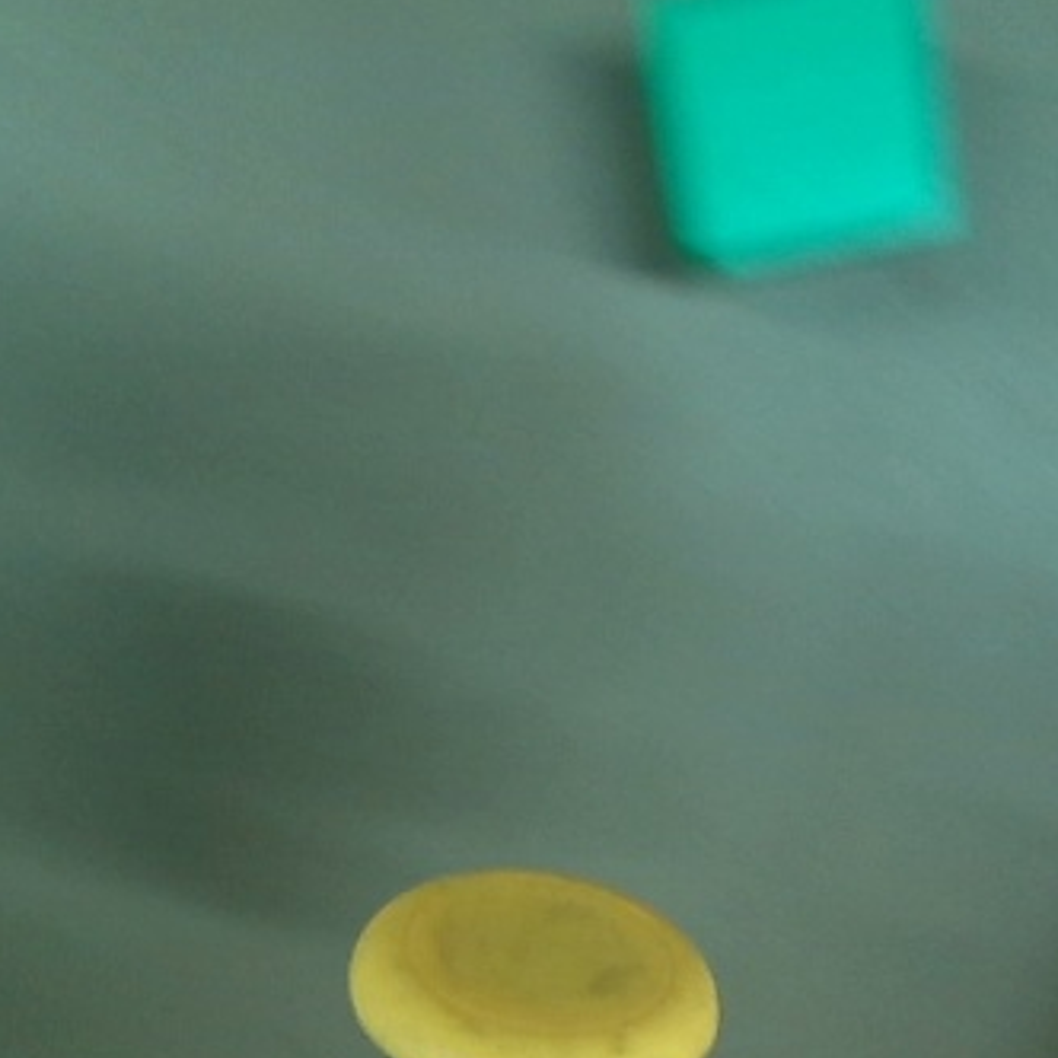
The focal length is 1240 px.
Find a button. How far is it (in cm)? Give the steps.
Pixel: (533, 992)
Endpoints: (354, 945), (711, 1042)
Span in pixels = √((711 − 354)² + (1042 − 945)²) = 370 px
True span ≈ 4.0 cm
Depth = focal length × true span ÷ span in pixels = 1240 × 4.0 ÷ 370 = 13.4 cm
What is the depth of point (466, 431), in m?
0.295
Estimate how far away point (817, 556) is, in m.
0.301
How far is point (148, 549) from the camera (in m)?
0.304
